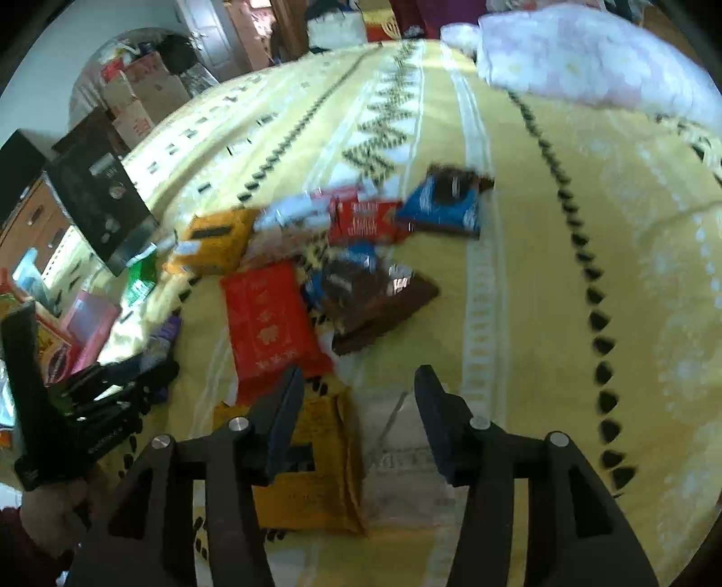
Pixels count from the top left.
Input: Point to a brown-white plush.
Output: I don't see a brown-white plush.
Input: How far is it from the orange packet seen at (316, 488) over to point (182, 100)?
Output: 2087 millimeters
